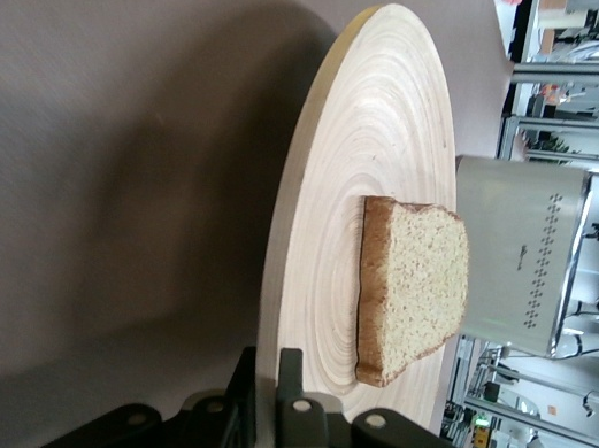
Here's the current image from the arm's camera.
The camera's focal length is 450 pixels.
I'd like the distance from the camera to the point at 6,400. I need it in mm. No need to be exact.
It's roughly 124 millimeters from the lens.
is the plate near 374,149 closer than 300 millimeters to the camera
Yes
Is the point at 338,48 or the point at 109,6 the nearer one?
It looks like the point at 109,6 is nearer.
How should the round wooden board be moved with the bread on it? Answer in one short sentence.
Keep it level and move it slowly so the bread doesn't tip or slide off.
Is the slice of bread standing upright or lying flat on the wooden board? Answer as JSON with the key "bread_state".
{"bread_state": "upright"}
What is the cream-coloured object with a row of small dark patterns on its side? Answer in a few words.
A toaster
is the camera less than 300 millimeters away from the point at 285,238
Yes
